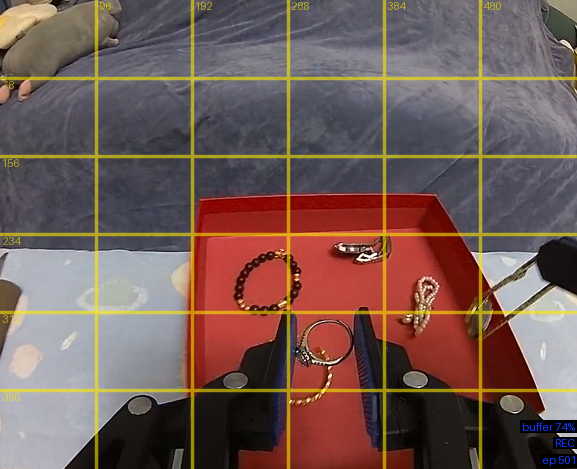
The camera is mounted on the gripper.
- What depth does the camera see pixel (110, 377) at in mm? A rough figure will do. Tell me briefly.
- The depth is 208 mm.
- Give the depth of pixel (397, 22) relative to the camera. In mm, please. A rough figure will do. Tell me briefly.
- Maybe 813 mm.
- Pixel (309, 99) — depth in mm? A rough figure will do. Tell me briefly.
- It's 618 mm away.
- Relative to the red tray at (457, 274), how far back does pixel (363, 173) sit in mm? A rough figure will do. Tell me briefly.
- Pixel (363, 173) sits 416 mm further back.
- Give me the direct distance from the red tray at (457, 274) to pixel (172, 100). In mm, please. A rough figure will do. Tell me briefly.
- Best guess: 618 mm.
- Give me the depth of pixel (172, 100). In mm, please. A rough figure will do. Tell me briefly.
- 603 mm.
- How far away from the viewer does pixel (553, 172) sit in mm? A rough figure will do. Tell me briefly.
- It's about 694 mm away.
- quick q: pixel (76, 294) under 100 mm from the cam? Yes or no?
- No
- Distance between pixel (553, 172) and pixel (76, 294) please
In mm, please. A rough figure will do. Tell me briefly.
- approx 1109 mm
